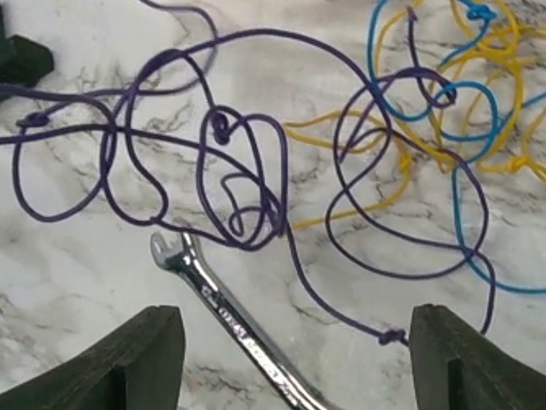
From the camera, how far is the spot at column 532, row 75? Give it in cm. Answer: 24.4 cm from the camera.
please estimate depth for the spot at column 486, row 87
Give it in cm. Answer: Depth: 25.1 cm.
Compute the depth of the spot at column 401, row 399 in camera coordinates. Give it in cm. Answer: 25.7 cm, roughly.
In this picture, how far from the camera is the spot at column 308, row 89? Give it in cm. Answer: Around 29.1 cm.
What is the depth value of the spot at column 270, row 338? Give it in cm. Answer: Roughly 28.9 cm from the viewpoint.
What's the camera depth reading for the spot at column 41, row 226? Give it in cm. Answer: The camera is 36.5 cm from the spot at column 41, row 226.
